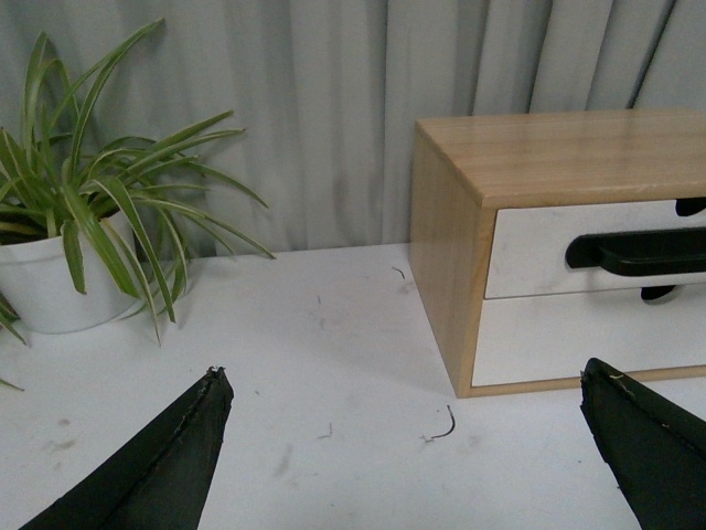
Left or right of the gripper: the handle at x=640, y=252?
right
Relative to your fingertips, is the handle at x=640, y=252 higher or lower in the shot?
higher
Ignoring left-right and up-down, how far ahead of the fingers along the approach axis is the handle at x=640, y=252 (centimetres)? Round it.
21
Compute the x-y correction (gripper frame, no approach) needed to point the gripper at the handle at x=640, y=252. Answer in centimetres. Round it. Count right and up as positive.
[21, -8]
